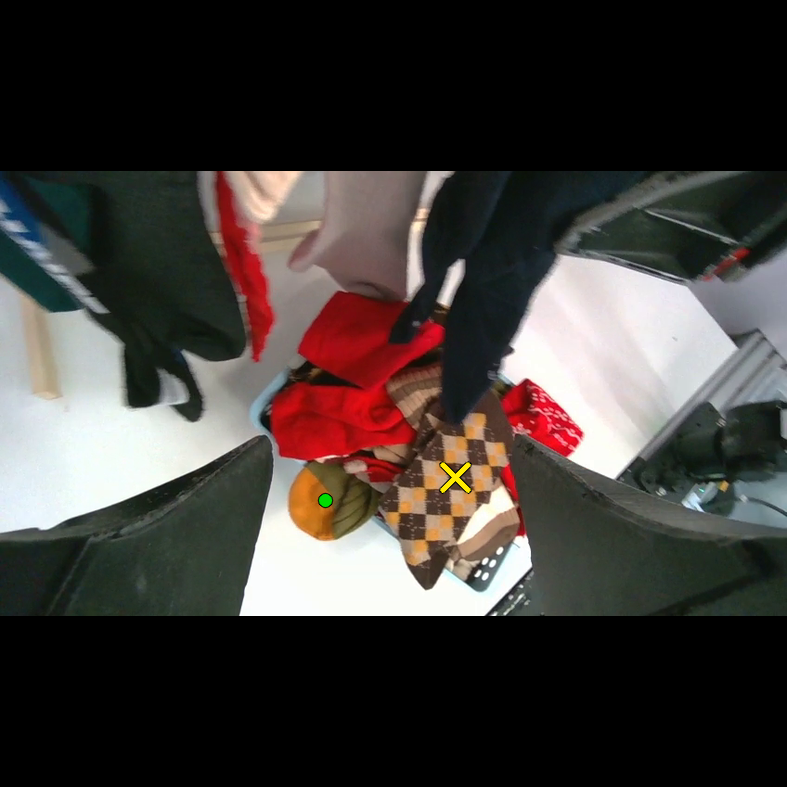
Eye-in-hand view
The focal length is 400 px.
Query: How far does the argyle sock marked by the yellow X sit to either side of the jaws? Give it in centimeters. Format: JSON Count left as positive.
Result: {"left_cm": -5.4}
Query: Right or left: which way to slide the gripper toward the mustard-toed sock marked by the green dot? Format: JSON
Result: {"result": "left"}
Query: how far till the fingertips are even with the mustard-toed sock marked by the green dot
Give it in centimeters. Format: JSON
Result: {"result_cm": 7.5}
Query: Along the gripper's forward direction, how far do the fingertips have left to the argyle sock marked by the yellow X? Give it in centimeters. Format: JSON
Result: {"result_cm": 8.6}
